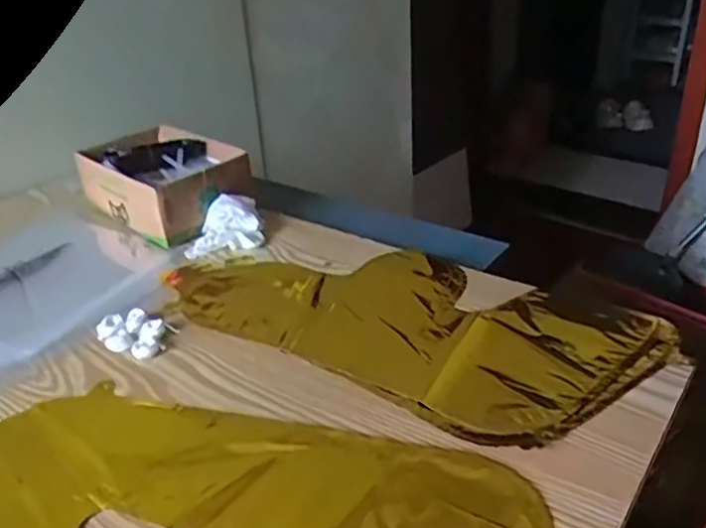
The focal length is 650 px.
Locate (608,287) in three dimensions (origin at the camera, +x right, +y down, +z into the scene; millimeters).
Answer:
(427, 39, 1084)

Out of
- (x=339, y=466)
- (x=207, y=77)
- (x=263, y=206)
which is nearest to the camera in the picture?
(x=339, y=466)

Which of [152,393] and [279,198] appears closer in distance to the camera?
[152,393]

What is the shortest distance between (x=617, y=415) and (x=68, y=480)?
14.43 inches

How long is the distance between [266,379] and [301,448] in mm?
81

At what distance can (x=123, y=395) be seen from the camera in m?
0.495

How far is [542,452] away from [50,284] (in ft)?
1.658

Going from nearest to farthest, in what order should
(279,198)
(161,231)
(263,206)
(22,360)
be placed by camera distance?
(22,360) < (161,231) < (263,206) < (279,198)

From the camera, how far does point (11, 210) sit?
0.841m

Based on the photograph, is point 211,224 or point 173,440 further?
point 211,224

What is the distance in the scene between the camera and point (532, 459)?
40.9cm

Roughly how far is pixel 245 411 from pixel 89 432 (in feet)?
0.361

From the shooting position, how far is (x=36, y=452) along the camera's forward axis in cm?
45.2

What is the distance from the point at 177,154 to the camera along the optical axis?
75.3cm

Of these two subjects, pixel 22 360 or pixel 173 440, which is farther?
pixel 22 360

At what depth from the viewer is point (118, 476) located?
16.69 inches

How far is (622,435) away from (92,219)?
615 mm

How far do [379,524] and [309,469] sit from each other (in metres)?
0.062

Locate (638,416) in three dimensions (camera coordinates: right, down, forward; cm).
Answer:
(19.4, 10.3, 43.9)

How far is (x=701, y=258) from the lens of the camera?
208.9 cm

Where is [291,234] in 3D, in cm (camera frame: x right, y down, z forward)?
(-6.8, -3.2, 71.7)

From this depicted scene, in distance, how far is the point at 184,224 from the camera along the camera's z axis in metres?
0.705

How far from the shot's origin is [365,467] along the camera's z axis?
1.359 ft
